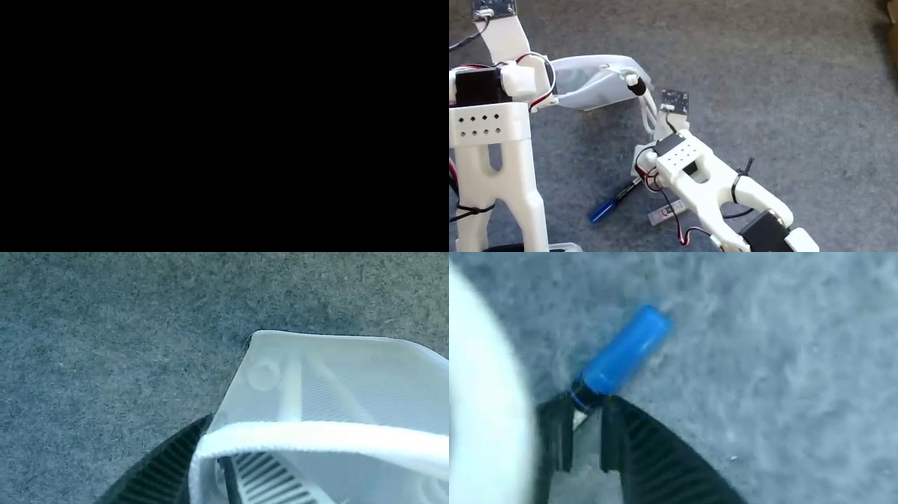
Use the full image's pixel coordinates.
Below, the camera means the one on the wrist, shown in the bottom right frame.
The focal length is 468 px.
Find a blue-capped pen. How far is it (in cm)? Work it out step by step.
Position in the image: (624, 348)
Endpoints: (575, 407), (664, 314)
Apparent size = √((664 − 575)² + (407 − 314)²) = 129 px
Actual size ≈ 3.5 cm
Distance = focal length × actual size / apparent size = 468 × 3.5 / 129 = 12.7 cm
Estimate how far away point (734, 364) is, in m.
0.118
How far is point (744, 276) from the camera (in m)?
0.112
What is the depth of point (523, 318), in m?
0.124
